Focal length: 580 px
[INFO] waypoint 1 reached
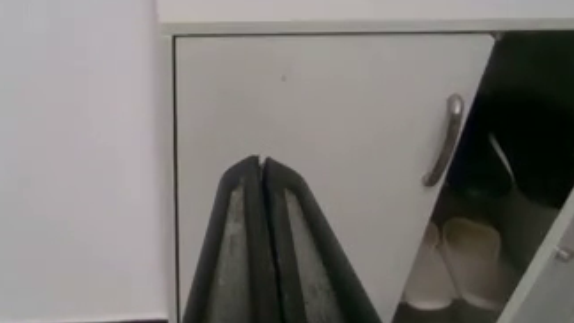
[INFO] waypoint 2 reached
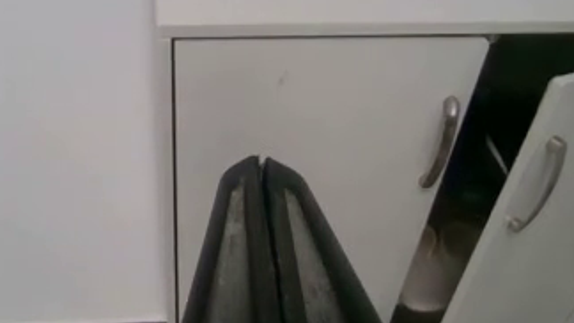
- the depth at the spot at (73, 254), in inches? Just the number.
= 34
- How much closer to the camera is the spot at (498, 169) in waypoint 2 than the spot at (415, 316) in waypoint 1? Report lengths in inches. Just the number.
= 13
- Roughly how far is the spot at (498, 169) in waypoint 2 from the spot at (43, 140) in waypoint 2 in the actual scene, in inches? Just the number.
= 22
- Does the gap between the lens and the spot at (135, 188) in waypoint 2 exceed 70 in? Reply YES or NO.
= NO
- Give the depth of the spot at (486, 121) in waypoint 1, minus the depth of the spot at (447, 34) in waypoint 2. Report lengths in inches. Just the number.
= 11
